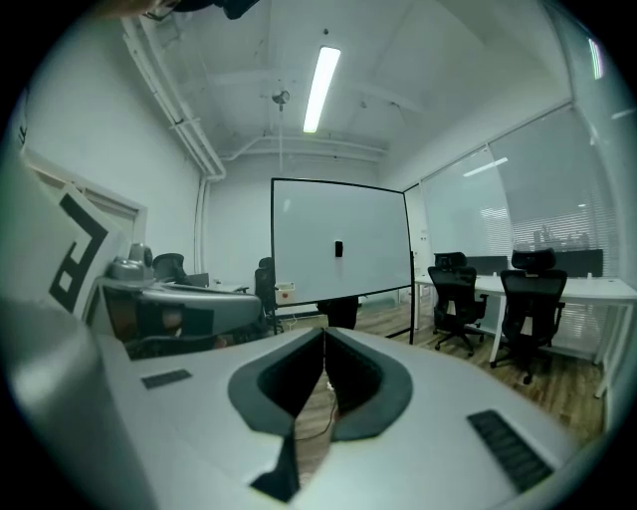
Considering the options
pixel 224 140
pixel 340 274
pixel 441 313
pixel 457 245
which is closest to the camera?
pixel 340 274

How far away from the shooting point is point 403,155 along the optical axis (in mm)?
2314

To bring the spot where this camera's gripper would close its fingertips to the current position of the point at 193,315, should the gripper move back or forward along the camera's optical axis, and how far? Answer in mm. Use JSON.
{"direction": "back", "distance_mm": 31}

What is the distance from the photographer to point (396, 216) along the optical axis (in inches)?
46.88

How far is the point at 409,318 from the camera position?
7.217 feet

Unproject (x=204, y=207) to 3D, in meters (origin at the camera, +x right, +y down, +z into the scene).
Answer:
(-1.987, -0.786, 2.136)

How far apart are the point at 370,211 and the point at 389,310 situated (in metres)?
2.28

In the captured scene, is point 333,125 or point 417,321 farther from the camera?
point 333,125

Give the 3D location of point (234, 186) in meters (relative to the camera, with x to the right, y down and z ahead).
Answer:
(-1.558, -1.205, 2.363)

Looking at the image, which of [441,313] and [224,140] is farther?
[224,140]

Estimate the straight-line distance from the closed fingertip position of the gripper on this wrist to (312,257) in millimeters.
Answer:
872

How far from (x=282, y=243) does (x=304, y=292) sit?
34.3cm

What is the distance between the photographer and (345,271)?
40.89 inches

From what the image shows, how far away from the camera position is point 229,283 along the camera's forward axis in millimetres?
2295

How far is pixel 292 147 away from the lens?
8.238 feet

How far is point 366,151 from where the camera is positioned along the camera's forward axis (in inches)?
112.36

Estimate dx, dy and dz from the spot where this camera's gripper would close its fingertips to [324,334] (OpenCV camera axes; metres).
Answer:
(0.010, 0.004, -0.008)

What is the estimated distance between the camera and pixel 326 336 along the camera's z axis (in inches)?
3.80

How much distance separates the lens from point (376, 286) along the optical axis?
1.10m

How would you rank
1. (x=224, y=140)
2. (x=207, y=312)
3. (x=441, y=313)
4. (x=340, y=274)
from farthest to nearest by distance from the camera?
(x=224, y=140), (x=441, y=313), (x=340, y=274), (x=207, y=312)

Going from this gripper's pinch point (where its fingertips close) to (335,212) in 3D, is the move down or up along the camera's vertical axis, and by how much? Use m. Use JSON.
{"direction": "up", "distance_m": 0.343}

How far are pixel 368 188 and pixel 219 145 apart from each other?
113.05 inches

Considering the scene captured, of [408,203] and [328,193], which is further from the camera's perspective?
[408,203]

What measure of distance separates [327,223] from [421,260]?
2.04 m

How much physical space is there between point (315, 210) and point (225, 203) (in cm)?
218.3

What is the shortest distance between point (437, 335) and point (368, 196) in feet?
6.08

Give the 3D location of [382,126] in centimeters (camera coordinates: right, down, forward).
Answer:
(114.7, -237.7, 218.6)
